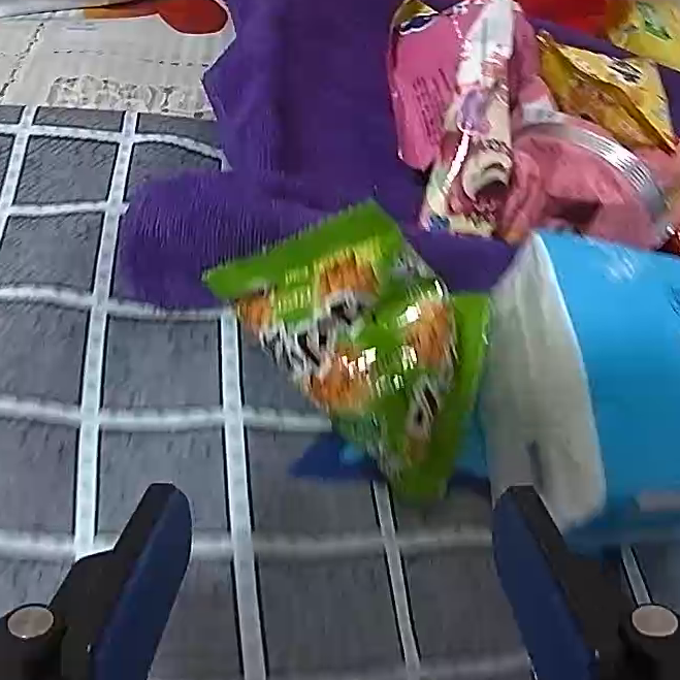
Would the gripper, opening to 30 millimeters, be too small for the green snack packet at pixel (363, 343)? Answer in JSON. Answer: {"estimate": true}
Quick one: in the image, is the green snack packet at pixel (363, 343) down or up from the purple cloth at pixel (312, 85)? Answer in JSON. Answer: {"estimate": "down"}
The green snack packet at pixel (363, 343) is fixed in place. Closer to the camera or farther from it: which way does the purple cloth at pixel (312, 85) have to go to reach it? Answer in JSON. Answer: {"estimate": "closer"}
